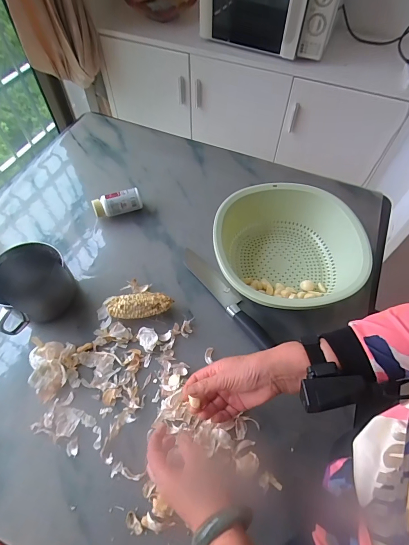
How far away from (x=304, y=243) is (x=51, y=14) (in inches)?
52.21

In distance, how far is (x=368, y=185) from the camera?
124.8 centimetres

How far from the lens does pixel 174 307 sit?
0.624 meters

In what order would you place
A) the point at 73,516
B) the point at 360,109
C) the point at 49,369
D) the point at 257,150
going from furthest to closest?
the point at 257,150, the point at 360,109, the point at 49,369, the point at 73,516

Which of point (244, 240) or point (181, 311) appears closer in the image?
point (181, 311)

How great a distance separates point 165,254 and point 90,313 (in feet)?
0.658

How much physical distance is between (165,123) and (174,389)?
4.812 feet

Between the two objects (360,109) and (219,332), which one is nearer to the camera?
(219,332)

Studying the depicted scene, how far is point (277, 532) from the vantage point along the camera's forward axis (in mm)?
431

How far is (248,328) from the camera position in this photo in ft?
1.927

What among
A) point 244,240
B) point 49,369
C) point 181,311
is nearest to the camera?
point 49,369

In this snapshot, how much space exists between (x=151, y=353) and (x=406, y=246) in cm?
92.7

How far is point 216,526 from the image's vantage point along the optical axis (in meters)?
0.300

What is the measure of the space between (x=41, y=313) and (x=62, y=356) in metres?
0.108

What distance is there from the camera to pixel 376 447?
0.295m

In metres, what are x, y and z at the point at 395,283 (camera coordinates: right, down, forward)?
(0.680, 0.040, 1.112)

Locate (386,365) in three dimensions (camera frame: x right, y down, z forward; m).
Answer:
(0.213, 0.109, 0.366)

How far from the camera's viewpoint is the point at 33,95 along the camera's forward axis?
1583 millimetres

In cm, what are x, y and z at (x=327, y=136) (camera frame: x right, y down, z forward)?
(50.3, -55.5, 127.5)

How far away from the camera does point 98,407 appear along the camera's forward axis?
52.1cm

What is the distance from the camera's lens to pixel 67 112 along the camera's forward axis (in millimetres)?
1724

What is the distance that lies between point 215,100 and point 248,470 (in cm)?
134.4

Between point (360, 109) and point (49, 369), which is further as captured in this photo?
point (360, 109)
